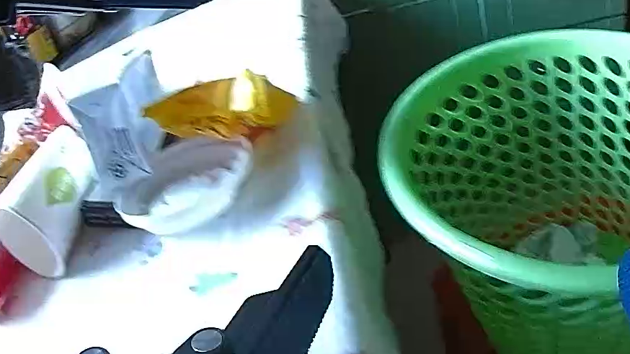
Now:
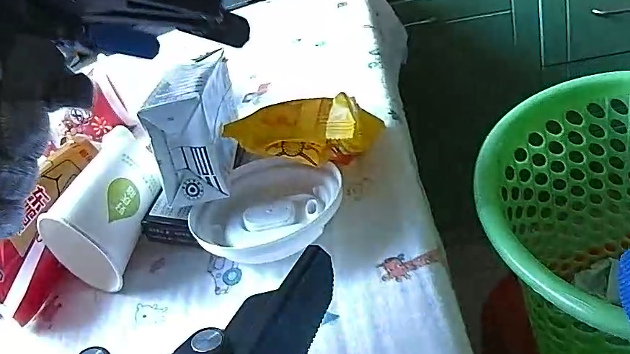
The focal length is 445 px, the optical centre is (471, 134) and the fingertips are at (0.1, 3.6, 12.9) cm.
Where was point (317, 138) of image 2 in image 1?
[225, 112]
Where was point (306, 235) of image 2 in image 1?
[218, 204]
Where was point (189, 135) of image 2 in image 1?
[112, 118]
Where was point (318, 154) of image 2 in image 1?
[227, 127]
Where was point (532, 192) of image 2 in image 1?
[454, 158]
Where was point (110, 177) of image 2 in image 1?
[49, 166]
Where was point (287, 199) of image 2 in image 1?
[204, 174]
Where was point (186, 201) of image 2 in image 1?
[114, 182]
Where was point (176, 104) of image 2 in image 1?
[99, 91]
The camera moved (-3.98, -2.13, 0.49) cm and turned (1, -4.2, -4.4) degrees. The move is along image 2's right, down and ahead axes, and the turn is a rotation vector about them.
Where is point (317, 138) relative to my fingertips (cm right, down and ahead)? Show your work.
Same point in image 1: (225, 112)
Lens distortion: too large to triangulate
Estimated depth ≈ 24.0 cm
Right of the camera ≈ -8.6 cm
Down from the camera ≈ 0.2 cm
Offset = (right, down, depth) - fingertips = (-8.6, 0.2, 24.0) - (0.1, 3.6, 12.9) = (-8.7, -3.4, 11.1) cm
If I closed now, would that point be between the fingertips? no
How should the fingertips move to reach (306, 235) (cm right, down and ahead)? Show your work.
Same point in image 1: (218, 204)
Lens distortion: too large to triangulate
Estimated depth ≈ 21.6 cm
Right of the camera ≈ -8.5 cm
Down from the camera ≈ 5.2 cm
Offset = (right, down, depth) - fingertips = (-8.5, 5.2, 21.6) - (0.1, 3.6, 12.9) = (-8.6, 1.6, 8.7) cm
If I closed now, would that point be between the fingertips? no
